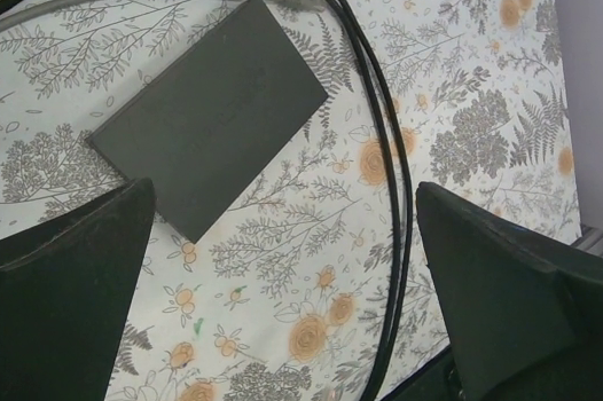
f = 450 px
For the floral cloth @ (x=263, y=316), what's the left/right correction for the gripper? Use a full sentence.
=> The off-center distance of the floral cloth from the gripper centerline is 2 cm left.
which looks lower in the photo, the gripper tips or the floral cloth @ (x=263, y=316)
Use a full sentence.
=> In the photo, the floral cloth @ (x=263, y=316) appears lower than the gripper tips.
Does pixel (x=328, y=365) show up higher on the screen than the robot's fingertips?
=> No.
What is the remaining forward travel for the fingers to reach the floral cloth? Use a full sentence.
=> The forward distance from the fingertips along the tool axis to the floral cloth is 4 cm.
